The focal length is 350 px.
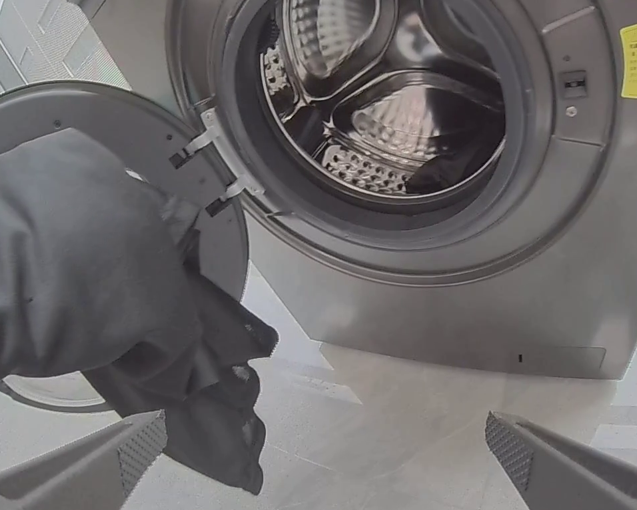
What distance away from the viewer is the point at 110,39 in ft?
1.143

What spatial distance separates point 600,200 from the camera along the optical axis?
24.5 centimetres

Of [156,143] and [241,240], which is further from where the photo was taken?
[241,240]

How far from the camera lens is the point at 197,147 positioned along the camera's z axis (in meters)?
0.402

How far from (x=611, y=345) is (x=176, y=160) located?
59.6 cm

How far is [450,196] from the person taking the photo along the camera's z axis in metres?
0.398

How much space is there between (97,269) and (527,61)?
31.3cm

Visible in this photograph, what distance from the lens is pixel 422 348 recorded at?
0.562m

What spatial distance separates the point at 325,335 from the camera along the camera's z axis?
69.5cm

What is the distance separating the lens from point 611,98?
0.188 meters

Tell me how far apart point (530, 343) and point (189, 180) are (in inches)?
19.68

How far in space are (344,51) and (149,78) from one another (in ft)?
1.101

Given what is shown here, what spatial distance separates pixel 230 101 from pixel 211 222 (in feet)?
0.505

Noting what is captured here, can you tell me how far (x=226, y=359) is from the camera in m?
0.256

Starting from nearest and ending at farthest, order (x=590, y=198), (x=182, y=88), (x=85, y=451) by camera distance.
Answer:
1. (x=85, y=451)
2. (x=590, y=198)
3. (x=182, y=88)

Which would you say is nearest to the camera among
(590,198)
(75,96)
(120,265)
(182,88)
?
(120,265)

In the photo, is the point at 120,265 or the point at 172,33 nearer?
the point at 120,265

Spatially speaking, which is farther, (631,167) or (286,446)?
(286,446)

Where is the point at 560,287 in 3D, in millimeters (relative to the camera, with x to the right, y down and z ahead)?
(268, 38, 335)

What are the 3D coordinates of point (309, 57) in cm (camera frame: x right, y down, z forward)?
(-1.6, -37.1, 58.9)

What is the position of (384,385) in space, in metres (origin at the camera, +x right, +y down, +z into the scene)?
(0.123, 0.241, 0.614)

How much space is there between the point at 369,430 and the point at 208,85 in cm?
58.1

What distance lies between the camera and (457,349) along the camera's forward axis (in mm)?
517
